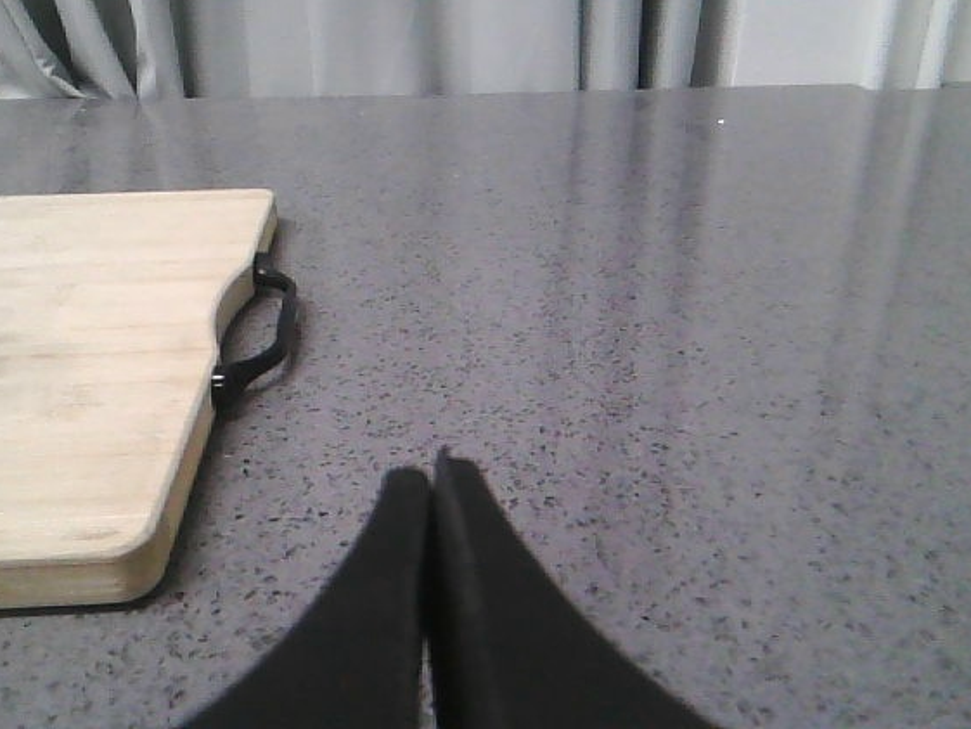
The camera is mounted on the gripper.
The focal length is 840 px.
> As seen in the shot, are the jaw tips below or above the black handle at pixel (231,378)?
below
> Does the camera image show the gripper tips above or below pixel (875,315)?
below
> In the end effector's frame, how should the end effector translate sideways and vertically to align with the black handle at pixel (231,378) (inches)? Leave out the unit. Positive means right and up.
-2.7, -2.2
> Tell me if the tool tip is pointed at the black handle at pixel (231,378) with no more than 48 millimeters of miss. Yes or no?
no
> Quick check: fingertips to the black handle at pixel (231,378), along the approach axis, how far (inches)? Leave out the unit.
6.3
